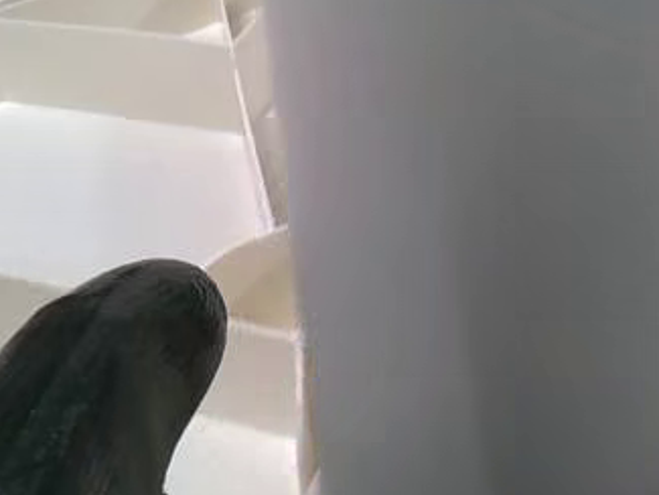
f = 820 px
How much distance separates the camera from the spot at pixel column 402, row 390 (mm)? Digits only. 62
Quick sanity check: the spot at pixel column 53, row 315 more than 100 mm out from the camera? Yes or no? No.
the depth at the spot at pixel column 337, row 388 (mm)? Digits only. 66
